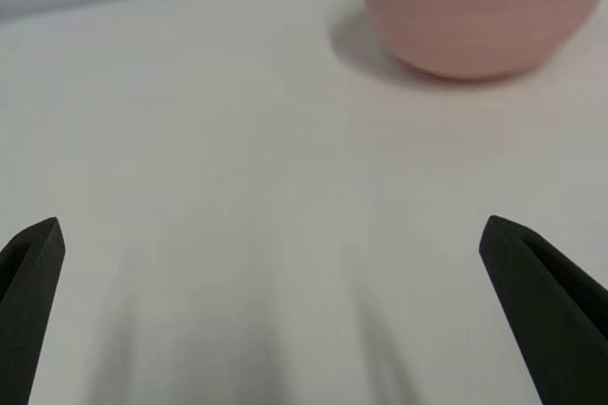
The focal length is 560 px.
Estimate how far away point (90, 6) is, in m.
0.58
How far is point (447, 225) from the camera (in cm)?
26.4
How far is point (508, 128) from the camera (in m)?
0.31
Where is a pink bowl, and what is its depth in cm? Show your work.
Position in the image: (481, 4)
Opposite edges: (368, 10), (592, 10)
Span in the image = 592 - 368 = 224 px
Actual span ~ 12.0 cm
Depth = focal length * actual span / span in the image = 560 * 12.0 / 224 = 30.0 cm
